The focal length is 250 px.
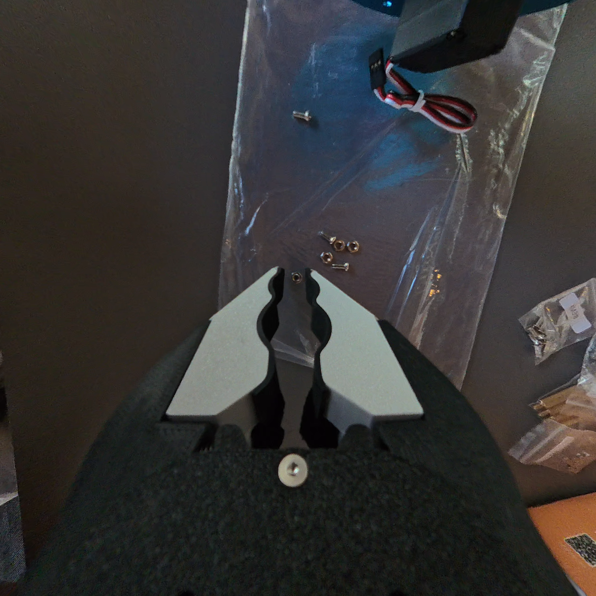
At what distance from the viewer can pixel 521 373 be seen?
173 mm

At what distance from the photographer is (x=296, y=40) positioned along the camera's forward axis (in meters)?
0.140

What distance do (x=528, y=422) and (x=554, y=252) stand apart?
0.120m

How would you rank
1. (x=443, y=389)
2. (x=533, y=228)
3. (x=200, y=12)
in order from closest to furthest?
(x=443, y=389)
(x=200, y=12)
(x=533, y=228)

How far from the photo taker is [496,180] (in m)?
0.154

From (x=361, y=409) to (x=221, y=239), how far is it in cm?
12.9

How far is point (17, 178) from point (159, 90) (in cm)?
9.8

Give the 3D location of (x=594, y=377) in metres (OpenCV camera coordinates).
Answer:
(0.195, 0.053, 0.165)

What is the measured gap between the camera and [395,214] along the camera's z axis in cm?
15.5

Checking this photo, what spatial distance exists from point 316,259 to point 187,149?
10.0cm

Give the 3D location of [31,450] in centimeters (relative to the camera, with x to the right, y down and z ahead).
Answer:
(-18.3, 10.5, 17.1)

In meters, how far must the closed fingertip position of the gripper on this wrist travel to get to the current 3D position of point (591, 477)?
0.268

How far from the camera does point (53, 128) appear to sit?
144 millimetres

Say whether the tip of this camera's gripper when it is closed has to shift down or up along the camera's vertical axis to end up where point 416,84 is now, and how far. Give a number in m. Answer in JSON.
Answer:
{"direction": "up", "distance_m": 0.108}

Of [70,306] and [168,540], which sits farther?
[70,306]

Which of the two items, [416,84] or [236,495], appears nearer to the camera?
[236,495]

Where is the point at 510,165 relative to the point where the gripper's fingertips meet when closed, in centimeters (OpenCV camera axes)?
(13.0, -6.5, 0.0)

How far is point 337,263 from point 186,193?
101mm

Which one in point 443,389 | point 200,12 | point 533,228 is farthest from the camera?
point 533,228

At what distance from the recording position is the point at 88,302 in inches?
6.24

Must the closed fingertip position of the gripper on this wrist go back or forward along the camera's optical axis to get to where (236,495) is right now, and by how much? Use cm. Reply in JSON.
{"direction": "back", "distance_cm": 10.6}

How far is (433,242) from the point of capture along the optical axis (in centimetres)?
15.9

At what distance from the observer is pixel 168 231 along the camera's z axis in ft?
0.504

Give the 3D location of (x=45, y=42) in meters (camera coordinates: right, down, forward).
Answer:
(-0.139, -0.140, 0.137)

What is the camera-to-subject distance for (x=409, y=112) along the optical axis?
5.78 inches

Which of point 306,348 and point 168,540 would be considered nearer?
point 168,540

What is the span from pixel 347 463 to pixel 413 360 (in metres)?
0.041
